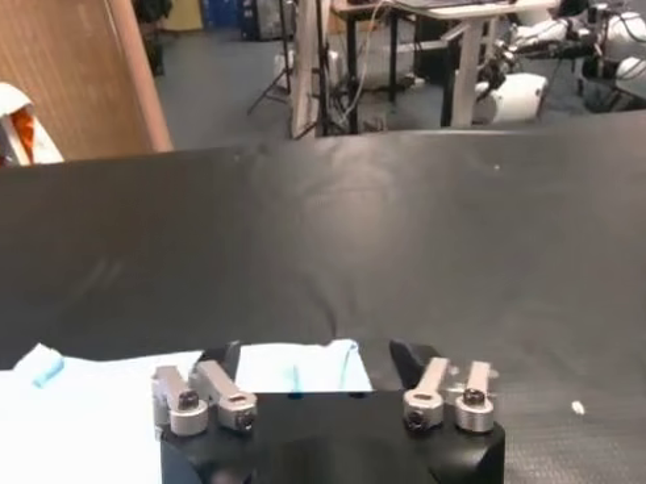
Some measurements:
depth difference (the surface at (528, 23) farther than the surface at (209, 163)): 1.26 metres
depth difference (the surface at (399, 97) farther than the surface at (80, 320)): 2.95 metres
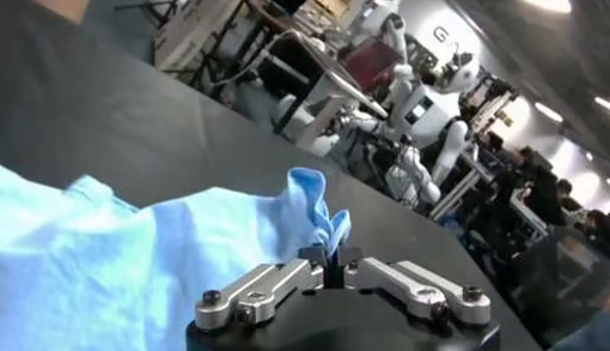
depth difference (the surface at (522, 64) farther than the surface at (145, 18)): 2.84 metres
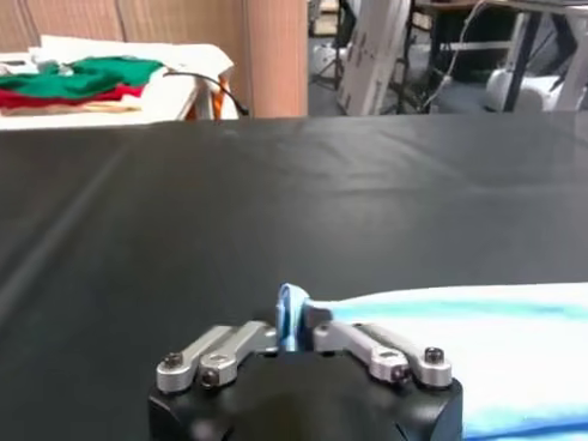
depth difference (the surface at (115, 199) farther than the surface at (425, 320)): 0.10 metres
